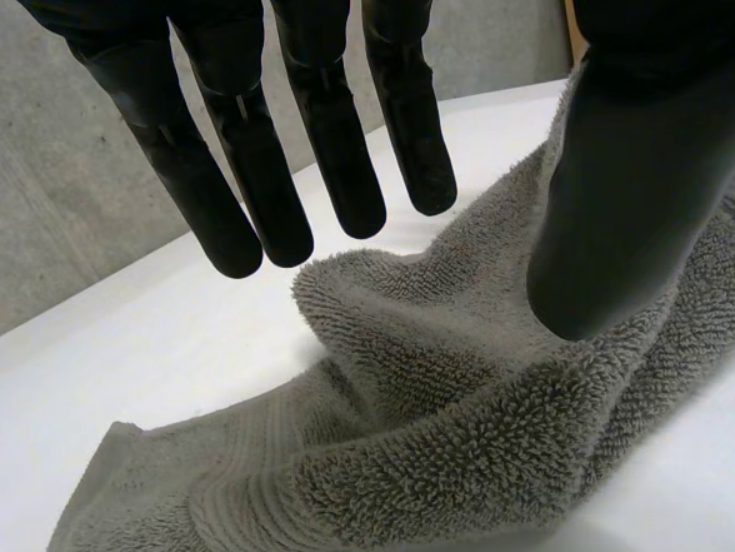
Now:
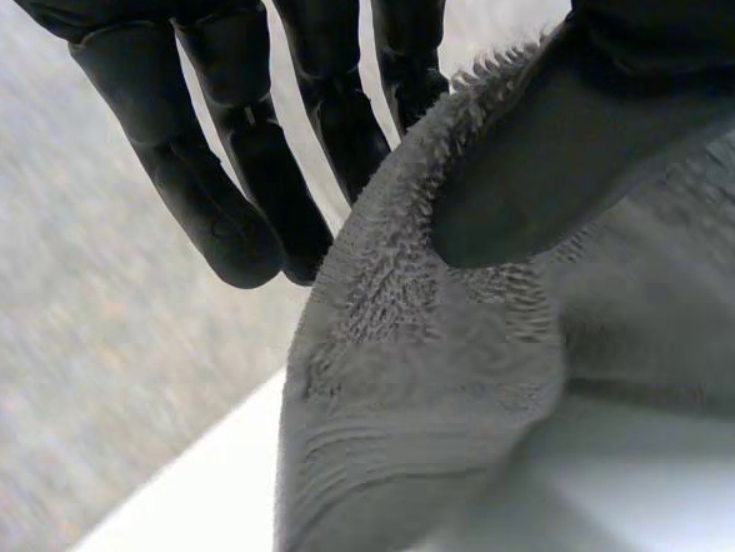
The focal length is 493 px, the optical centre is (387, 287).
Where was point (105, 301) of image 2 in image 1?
out of view
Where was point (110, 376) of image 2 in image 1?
out of view
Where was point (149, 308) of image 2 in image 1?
out of view
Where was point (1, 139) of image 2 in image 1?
out of view
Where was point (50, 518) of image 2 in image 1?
out of view
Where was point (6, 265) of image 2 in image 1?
out of view
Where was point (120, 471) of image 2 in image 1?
out of view
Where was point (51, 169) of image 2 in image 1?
out of view
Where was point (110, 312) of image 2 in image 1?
out of view
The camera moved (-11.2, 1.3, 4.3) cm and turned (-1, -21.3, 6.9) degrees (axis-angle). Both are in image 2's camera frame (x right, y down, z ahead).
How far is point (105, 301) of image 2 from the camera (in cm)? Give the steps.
Match in image 1: out of view, so can't triangulate
Depth: about 56.7 cm
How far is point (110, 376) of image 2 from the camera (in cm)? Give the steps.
Match in image 1: out of view, so can't triangulate
Depth: about 57.7 cm
